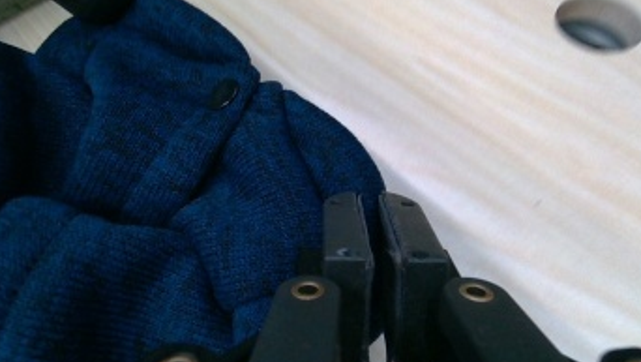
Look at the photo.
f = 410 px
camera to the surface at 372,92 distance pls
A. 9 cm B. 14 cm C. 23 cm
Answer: C. 23 cm
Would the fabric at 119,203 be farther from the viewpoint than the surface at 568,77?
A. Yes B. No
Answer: B. No
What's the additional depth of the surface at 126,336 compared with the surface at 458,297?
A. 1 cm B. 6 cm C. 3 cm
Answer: C. 3 cm
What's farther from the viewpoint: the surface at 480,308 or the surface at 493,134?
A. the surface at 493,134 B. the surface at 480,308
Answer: A. the surface at 493,134
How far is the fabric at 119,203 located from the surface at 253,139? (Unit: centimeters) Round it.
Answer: 4 cm.
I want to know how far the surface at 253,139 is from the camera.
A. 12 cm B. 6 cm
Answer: A. 12 cm
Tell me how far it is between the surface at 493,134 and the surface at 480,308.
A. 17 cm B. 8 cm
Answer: A. 17 cm
